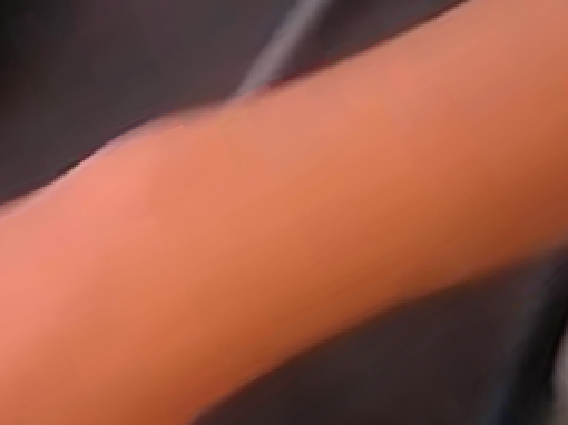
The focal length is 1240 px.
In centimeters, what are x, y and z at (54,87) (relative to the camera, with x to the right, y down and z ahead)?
(-9.0, -4.9, 48.2)

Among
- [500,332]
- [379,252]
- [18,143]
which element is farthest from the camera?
[18,143]

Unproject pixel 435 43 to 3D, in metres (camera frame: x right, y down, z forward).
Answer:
(0.034, -0.039, 0.286)

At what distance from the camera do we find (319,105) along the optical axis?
27.4 centimetres

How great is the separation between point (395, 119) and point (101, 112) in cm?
23.1

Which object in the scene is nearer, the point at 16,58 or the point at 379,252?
the point at 379,252

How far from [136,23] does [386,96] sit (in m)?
0.23

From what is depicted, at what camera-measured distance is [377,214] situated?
271 millimetres

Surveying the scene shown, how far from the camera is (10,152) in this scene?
0.47 metres

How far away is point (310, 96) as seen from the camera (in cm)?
27.5

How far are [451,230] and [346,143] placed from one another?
3.0 cm

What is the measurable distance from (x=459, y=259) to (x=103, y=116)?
242 millimetres

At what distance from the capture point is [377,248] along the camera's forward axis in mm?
271

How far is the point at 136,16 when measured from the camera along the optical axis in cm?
49.4

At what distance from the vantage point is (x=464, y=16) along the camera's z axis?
0.947 ft

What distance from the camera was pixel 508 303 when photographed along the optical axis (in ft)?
1.28

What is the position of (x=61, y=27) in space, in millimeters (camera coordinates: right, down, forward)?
(-88, -73, 486)

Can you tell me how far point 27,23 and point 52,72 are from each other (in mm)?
22

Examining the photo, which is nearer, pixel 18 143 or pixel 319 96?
pixel 319 96

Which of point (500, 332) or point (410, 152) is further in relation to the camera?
point (500, 332)

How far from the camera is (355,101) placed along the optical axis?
0.28m

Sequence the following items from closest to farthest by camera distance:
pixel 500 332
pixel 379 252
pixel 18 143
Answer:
pixel 379 252
pixel 500 332
pixel 18 143

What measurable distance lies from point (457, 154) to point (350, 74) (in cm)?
3.0
